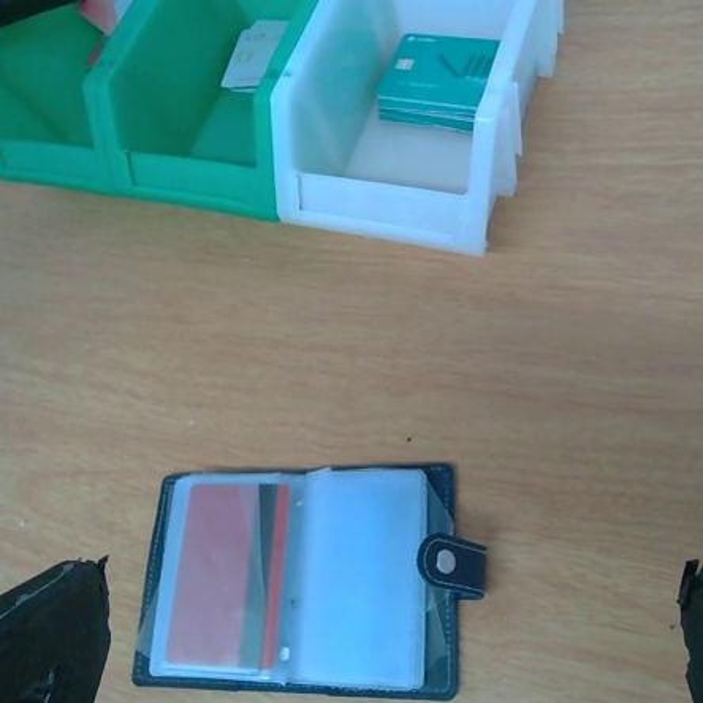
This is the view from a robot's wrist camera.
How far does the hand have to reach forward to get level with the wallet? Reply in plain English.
Depth-wise, along the approach, the wallet lies in front of the fingers by 14.7 cm.
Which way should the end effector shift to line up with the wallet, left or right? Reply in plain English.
To line up with the wallet, the gripper must shift left.
